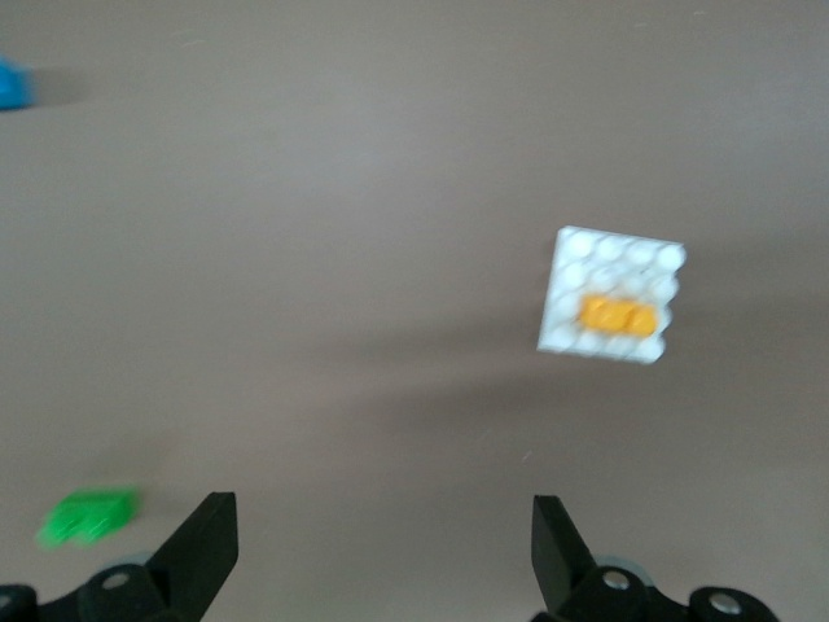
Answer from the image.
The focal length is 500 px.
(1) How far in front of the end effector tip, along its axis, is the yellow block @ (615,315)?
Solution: 32.3 cm.
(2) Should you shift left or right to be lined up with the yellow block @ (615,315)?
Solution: Right.
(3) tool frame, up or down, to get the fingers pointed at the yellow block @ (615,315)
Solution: Up.
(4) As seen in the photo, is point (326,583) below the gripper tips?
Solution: Yes.
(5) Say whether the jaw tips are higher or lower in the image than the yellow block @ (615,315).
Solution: Lower.
